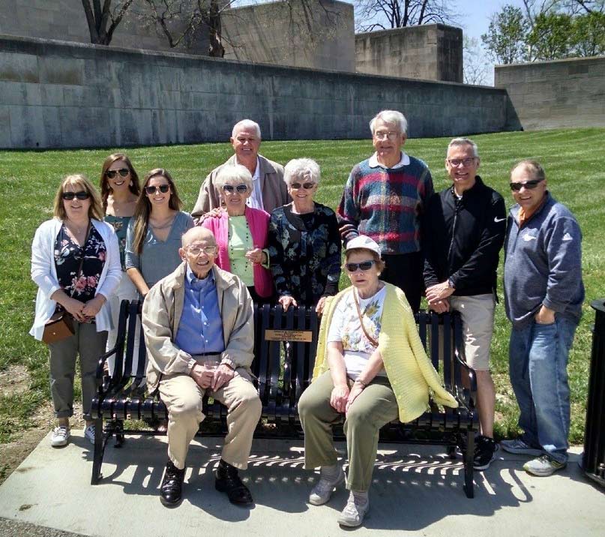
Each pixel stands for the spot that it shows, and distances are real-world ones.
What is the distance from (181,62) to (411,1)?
124 feet

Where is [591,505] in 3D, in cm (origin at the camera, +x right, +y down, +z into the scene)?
(163, 133, 364)

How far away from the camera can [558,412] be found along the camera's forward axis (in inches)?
156

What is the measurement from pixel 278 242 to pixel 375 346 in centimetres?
100

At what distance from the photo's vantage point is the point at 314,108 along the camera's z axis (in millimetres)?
21047

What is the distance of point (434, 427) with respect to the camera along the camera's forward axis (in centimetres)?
375

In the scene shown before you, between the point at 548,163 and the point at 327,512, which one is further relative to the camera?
the point at 548,163

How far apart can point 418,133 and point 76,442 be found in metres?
21.9

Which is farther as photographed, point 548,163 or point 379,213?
point 548,163

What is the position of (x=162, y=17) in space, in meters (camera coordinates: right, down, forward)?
(-5.63, -10.07, 25.97)

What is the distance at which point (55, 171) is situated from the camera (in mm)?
11586

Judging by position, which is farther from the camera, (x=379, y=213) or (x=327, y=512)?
(x=379, y=213)

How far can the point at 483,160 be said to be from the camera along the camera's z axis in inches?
646

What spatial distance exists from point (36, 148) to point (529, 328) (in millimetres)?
13868

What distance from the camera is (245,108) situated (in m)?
19.2

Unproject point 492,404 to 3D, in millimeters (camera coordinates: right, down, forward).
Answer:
(1245, 890, 4230)

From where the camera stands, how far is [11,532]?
3.41m

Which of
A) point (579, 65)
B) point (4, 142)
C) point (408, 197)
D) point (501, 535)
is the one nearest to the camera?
point (501, 535)

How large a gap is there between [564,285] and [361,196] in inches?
56.1

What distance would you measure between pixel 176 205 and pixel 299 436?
1.82 m

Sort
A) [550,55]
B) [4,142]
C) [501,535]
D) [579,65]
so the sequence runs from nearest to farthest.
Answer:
[501,535] < [4,142] < [579,65] < [550,55]

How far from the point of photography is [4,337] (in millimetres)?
5750

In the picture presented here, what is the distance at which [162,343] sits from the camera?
155 inches
